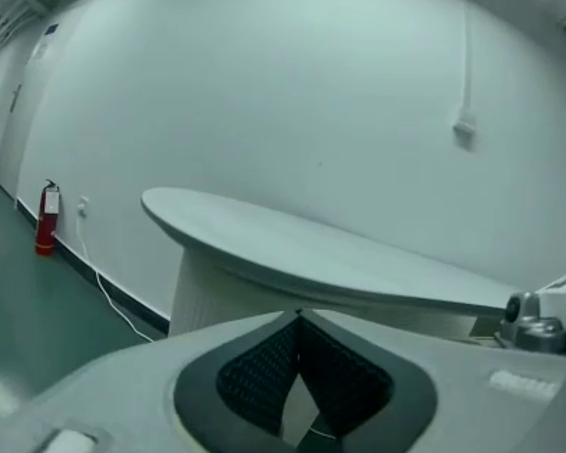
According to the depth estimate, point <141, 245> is 0.965 meters from the camera.
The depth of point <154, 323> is 0.983 meters.
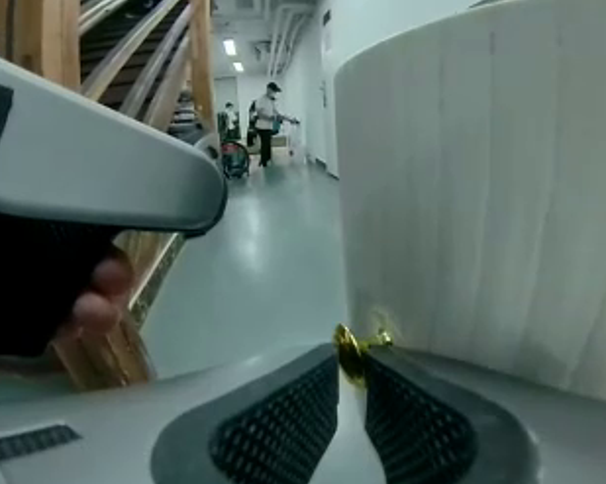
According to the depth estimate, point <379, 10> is 1.519 meters from the camera.
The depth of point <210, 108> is 2.365 meters.
